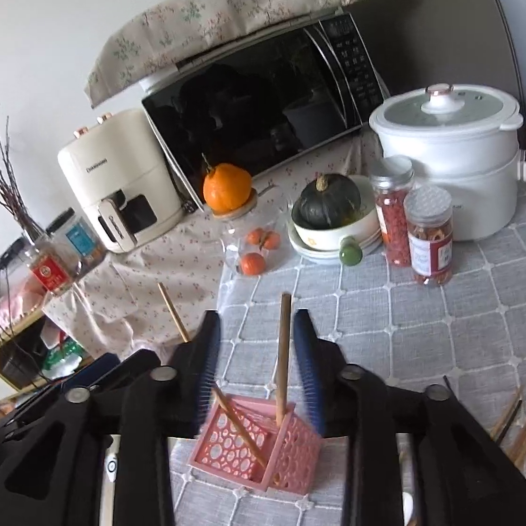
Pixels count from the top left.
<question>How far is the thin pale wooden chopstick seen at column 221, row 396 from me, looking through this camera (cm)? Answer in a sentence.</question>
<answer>The distance between the lens and the thin pale wooden chopstick seen at column 221, row 396 is 22.8cm.</answer>
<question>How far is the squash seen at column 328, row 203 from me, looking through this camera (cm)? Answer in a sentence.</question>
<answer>The distance between the lens and the squash seen at column 328, row 203 is 41.3cm.</answer>
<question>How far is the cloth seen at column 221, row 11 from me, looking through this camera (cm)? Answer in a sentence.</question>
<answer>The distance between the lens and the cloth seen at column 221, row 11 is 37.1cm.</answer>
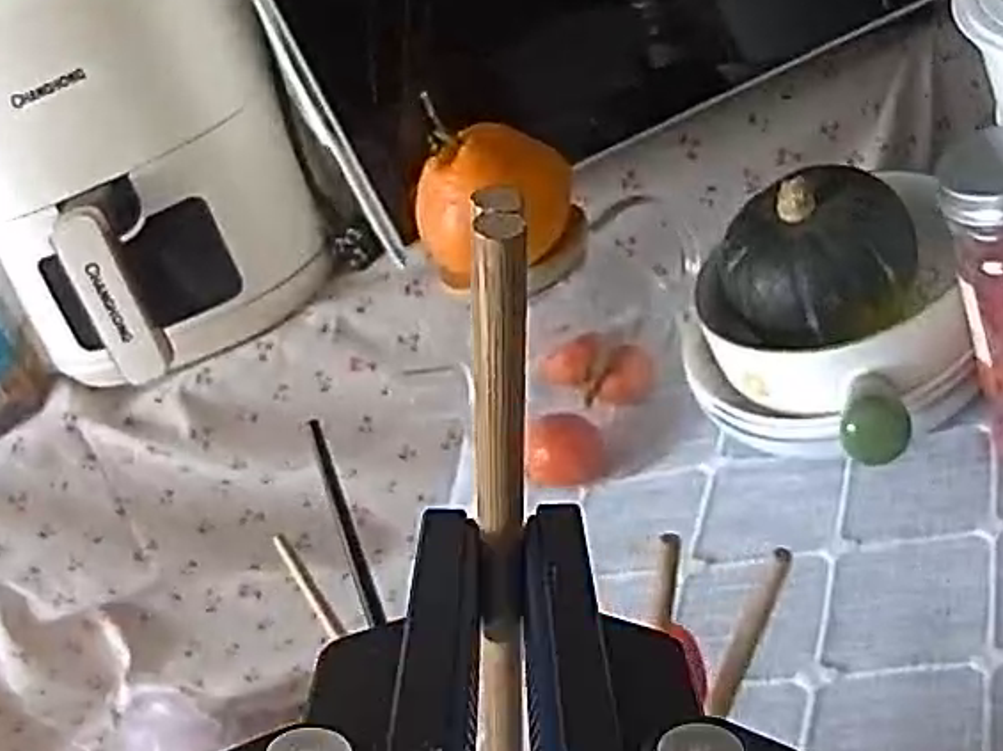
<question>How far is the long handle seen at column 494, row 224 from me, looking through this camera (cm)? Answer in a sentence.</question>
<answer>The distance between the lens and the long handle seen at column 494, row 224 is 13.4cm.</answer>
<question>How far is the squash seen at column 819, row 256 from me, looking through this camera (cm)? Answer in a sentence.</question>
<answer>The distance between the lens and the squash seen at column 819, row 256 is 49.3cm.</answer>
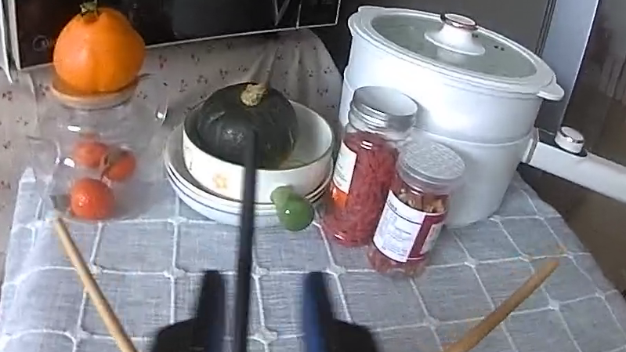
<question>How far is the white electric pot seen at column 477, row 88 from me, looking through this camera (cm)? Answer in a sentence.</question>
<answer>The distance between the lens and the white electric pot seen at column 477, row 88 is 38.8cm.</answer>
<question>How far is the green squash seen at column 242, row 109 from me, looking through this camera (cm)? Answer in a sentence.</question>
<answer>The distance between the lens and the green squash seen at column 242, row 109 is 44.8cm.</answer>
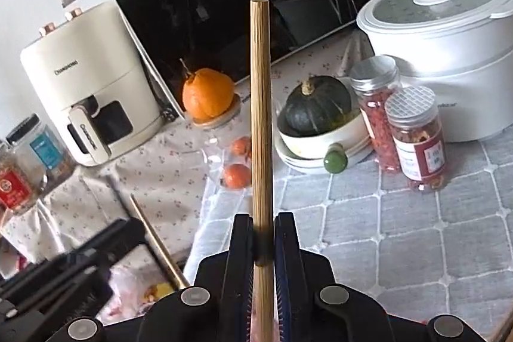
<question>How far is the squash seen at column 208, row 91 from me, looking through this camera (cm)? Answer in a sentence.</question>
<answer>The distance between the lens and the squash seen at column 208, row 91 is 51.5cm.</answer>
